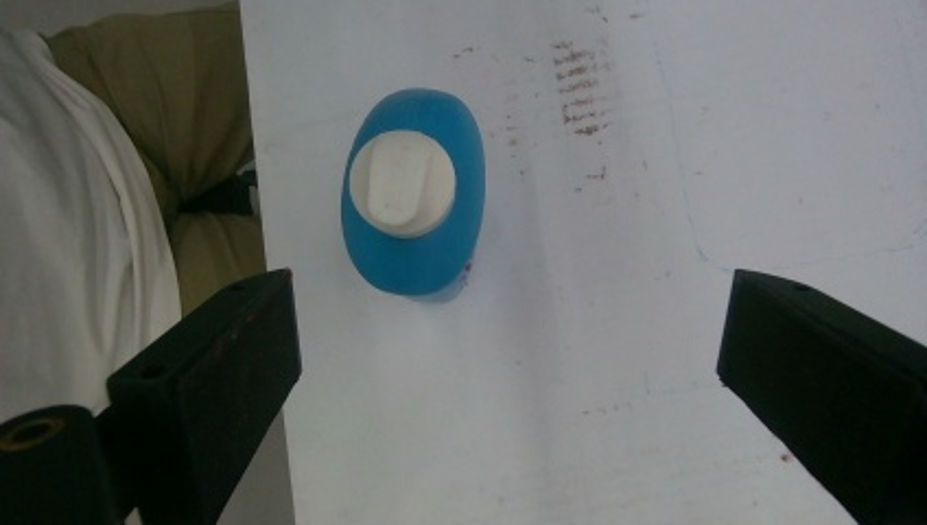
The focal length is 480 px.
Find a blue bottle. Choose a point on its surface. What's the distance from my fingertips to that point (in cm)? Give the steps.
Where the fingertips would meet: at (500, 289), depth ≈ 11.2 cm
Blue bottle: at (414, 191), depth ≈ 13.7 cm
Forward = object depth - fingertip depth = 13.7 - 11.2 = 2.5 cm
Right of the fingertips ≈ -2.3 cm
Down from the fingertips ≈ -2.7 cm
Distance = √(forward² + right² + down²) = √(2.5² + (-2.3)² + (-2.7)²) = 4.3 cm
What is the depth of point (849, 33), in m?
0.346
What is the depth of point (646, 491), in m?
0.319
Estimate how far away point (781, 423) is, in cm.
8.2
